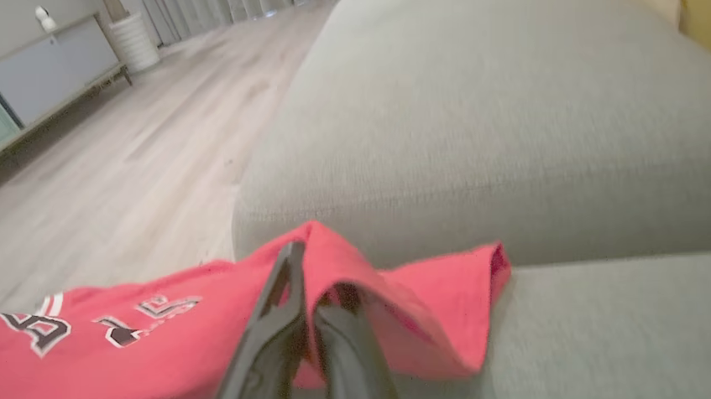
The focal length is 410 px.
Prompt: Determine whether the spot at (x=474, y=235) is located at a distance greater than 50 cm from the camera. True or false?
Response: false

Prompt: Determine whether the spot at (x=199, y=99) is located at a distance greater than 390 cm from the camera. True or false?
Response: false

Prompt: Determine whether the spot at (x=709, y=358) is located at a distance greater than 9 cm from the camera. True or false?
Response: true

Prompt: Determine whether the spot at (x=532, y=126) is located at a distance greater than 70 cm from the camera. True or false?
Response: false

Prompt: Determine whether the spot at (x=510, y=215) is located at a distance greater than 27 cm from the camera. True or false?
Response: true

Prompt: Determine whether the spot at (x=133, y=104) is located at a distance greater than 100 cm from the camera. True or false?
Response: true

